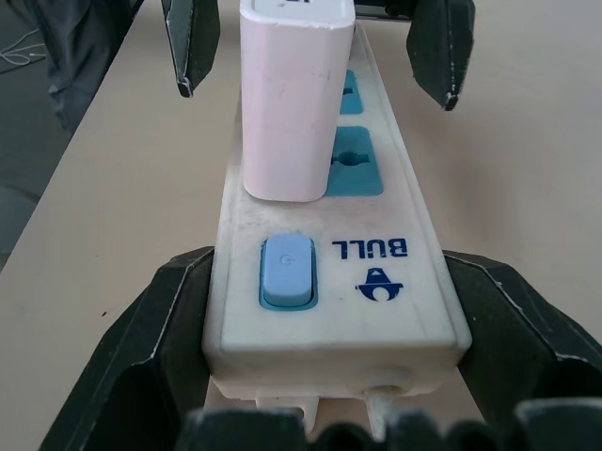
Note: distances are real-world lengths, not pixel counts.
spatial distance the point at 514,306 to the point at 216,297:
0.058 m
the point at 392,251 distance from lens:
0.089 m
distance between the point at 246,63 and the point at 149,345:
0.058 m
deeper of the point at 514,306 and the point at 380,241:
the point at 380,241
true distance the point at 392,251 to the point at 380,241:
0.004 m
